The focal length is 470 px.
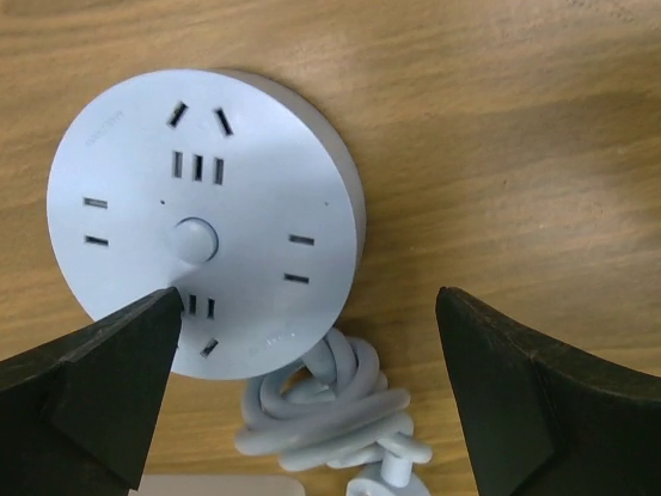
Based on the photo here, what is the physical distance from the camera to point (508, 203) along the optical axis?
0.158 metres

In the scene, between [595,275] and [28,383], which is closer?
[28,383]

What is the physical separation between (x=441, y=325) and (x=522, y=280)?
0.041 m

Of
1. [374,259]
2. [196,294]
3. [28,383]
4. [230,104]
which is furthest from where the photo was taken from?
[374,259]

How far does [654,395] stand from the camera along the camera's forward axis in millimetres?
63

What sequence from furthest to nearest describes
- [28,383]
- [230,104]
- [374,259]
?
1. [374,259]
2. [230,104]
3. [28,383]

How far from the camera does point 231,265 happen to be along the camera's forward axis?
14.0cm

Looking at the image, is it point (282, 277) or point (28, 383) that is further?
point (282, 277)

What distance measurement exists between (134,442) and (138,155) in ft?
0.250

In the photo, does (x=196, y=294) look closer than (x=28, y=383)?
No

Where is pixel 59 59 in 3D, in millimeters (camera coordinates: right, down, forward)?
(-94, -65, 159)

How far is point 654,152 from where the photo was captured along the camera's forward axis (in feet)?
0.483

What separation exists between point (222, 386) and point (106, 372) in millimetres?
104

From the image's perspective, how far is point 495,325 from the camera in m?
0.106

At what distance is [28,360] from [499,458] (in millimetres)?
97

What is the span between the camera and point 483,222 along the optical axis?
6.36 inches

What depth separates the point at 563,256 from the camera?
0.162 metres

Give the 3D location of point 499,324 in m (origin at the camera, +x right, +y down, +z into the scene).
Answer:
(0.039, 0.018, 0.107)

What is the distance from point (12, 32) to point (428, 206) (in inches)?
6.09

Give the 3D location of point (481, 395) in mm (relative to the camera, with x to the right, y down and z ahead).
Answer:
(35, 35, 110)

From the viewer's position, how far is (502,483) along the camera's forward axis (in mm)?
98

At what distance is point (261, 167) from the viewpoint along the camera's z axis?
5.12 inches
